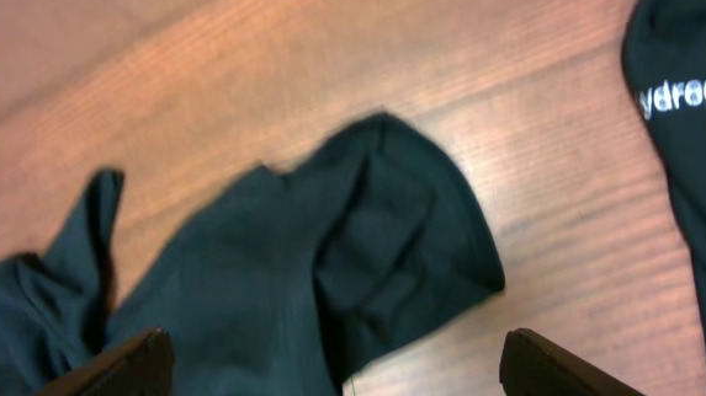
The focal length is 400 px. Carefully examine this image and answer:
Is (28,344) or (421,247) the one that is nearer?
(421,247)

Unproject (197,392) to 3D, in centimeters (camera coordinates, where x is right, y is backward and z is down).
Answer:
(-10.8, -27.1, 13.6)

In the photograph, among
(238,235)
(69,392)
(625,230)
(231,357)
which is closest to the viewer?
(69,392)

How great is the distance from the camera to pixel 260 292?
0.912ft

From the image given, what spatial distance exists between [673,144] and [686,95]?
0.088 ft

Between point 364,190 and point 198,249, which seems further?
point 198,249

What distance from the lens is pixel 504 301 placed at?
0.821ft

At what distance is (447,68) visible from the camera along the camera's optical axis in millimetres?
277

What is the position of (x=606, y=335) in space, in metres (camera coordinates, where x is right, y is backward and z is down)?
(0.147, -0.235, 0.080)

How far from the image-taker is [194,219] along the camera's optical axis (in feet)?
1.01

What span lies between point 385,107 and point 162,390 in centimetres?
23.4

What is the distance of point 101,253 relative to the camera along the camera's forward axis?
330 millimetres

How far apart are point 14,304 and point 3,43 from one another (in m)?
0.21

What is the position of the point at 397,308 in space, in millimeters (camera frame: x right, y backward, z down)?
(29, -261, 72)

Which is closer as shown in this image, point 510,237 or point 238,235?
point 510,237

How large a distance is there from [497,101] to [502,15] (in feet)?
0.20

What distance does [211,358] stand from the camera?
273mm

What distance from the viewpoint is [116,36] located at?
0.34 metres

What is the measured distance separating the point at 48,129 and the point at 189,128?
158mm

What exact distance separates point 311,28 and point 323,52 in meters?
0.02

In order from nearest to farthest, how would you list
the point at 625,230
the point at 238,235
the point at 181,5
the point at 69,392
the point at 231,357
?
the point at 69,392 → the point at 625,230 → the point at 231,357 → the point at 238,235 → the point at 181,5

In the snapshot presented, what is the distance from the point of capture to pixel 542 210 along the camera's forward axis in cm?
25.1

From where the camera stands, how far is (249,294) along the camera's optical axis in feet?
0.92
